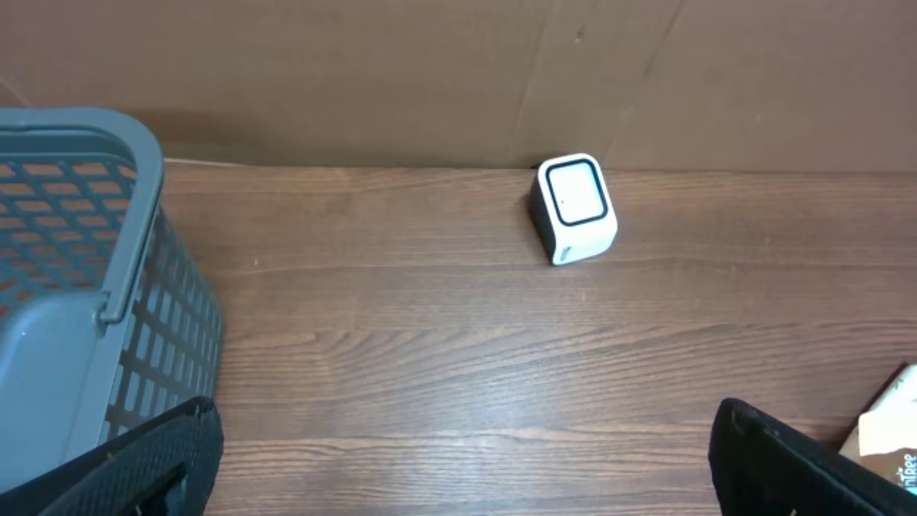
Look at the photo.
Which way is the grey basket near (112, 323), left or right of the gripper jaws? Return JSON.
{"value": "left"}

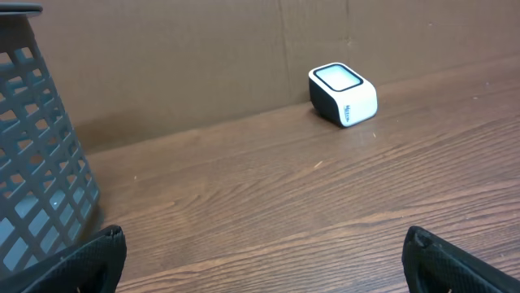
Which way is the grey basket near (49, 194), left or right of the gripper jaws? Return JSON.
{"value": "left"}

